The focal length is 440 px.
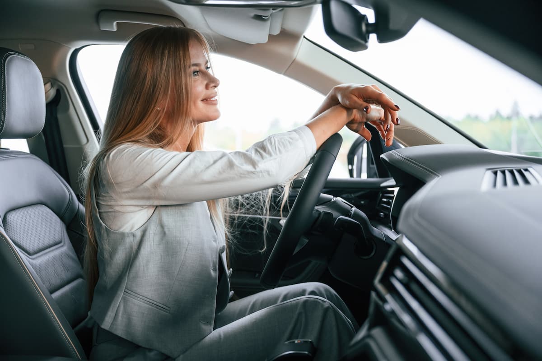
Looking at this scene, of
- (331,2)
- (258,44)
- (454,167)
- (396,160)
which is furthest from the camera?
(258,44)

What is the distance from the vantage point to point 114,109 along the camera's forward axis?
1149 millimetres

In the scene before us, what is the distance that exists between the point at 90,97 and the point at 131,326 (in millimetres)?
1747

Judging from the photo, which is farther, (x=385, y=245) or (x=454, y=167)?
(x=385, y=245)

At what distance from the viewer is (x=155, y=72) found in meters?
1.11

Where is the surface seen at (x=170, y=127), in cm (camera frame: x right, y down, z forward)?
(-27, -14, 115)

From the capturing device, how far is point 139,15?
5.96 ft

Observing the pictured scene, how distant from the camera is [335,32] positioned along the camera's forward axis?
27.0 inches

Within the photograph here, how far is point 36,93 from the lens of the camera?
1377 millimetres

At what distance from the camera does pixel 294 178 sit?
3.78ft

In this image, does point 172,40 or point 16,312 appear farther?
point 172,40

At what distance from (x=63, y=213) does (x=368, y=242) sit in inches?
40.2

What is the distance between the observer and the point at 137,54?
1.14 m

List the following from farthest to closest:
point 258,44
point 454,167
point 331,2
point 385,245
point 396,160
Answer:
point 258,44
point 385,245
point 396,160
point 454,167
point 331,2

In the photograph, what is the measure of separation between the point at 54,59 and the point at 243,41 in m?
0.99

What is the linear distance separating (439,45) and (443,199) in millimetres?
414

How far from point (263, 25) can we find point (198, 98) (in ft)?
2.02

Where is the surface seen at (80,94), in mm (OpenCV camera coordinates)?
(-1011, -453, 2311)

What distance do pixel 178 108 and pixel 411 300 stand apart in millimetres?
782

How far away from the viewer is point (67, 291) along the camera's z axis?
1.31 meters

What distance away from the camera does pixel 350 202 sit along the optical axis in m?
1.73

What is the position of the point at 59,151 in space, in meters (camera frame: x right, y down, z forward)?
(-1.10, -0.15, 2.28)

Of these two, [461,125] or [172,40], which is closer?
[172,40]
